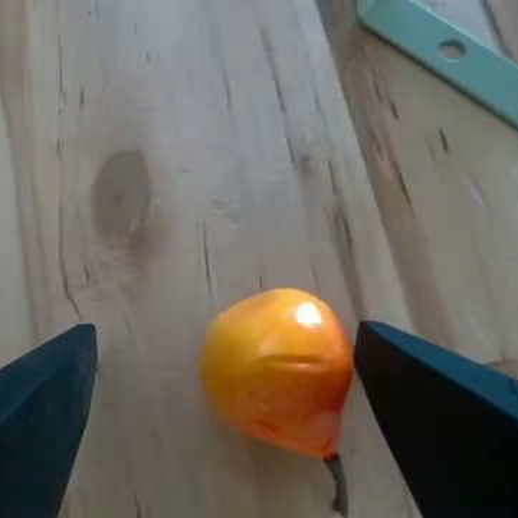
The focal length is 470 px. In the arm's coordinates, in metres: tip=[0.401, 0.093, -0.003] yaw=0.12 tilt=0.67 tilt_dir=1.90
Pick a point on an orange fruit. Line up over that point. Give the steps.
Orange fruit: at (279, 369)
Where the gripper would land: (237, 338)
Gap right in the image ≈ 0.009 m
Gap up in the image ≈ -0.008 m
Image right, in the arm's axes = (cos(yaw), sin(yaw)) = (cos(0.12), sin(0.12)) = (0.993, 0.120)
Image up, in the arm's axes = (-sin(yaw), cos(yaw)) = (-0.120, 0.993)
Move = gap right * image right + gap up * image up = 0.009 * (0.993, 0.120) + (-0.008) * (-0.120, 0.993) = (0.010, -0.007) m
New position = tip + move = (0.401, 0.093) + (0.010, -0.007) = (0.411, 0.086) m
Length of the move = sqrt(0.010^2 + (-0.007)^2) = 0.012 m
Already lined up (within 0.02 m)? 0.012 < 0.02, so yes
